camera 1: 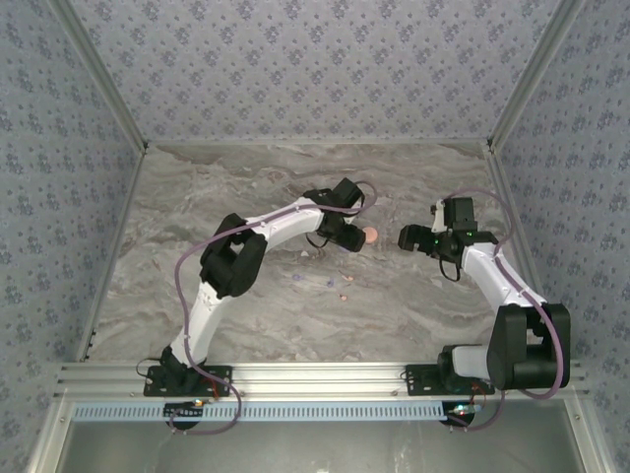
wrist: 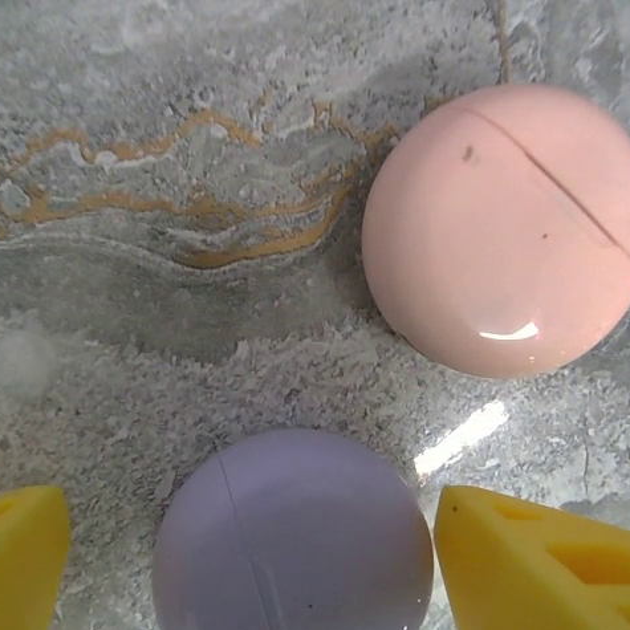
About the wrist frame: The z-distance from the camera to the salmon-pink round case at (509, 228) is 80 millimetres.
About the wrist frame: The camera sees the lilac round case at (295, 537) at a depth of 81 millimetres.
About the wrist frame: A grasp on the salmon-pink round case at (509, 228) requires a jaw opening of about 47 millimetres.
